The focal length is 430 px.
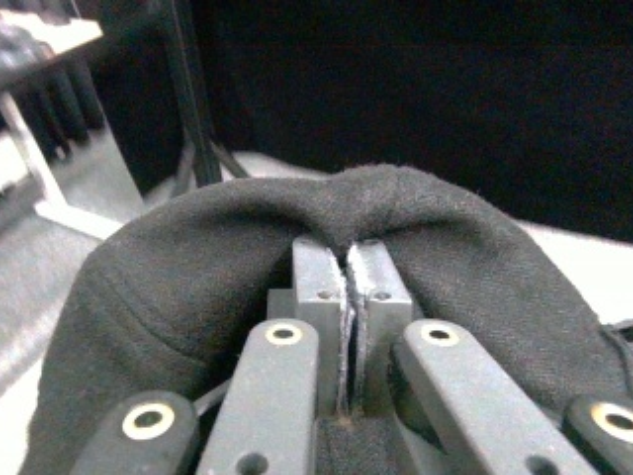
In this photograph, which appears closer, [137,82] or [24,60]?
[24,60]

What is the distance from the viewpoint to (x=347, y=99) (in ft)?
4.600

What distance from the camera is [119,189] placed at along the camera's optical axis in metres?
1.898

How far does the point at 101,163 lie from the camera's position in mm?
2058

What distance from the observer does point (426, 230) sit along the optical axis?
0.107 metres

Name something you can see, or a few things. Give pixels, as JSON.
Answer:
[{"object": "cap", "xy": [177, 287]}]

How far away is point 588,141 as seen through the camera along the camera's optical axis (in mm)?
1242

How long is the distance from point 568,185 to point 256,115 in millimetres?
1062

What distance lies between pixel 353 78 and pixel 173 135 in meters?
0.691

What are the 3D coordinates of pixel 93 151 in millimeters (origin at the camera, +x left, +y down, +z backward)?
(1141, -442, -2143)

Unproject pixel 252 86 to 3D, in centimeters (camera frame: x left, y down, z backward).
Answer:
(22.4, -52.4, -147.8)

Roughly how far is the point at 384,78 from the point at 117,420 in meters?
1.371

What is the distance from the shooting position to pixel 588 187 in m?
1.346

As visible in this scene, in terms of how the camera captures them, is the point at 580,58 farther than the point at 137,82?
No

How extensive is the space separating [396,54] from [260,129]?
1.910 ft

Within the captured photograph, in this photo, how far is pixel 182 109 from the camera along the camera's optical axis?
58.77 inches

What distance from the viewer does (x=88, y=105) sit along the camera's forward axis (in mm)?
2174

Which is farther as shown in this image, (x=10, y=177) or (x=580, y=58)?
(x=10, y=177)
